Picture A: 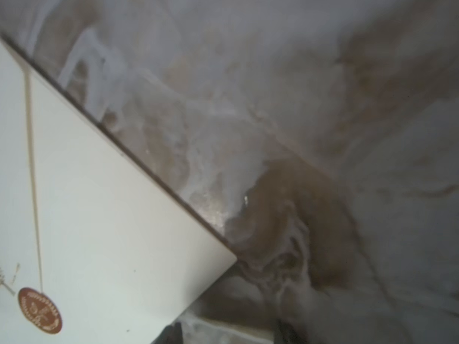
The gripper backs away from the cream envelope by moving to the right.
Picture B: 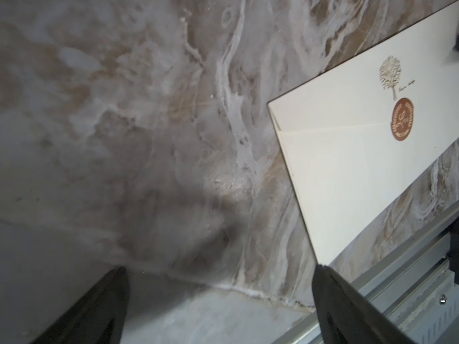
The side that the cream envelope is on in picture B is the right.
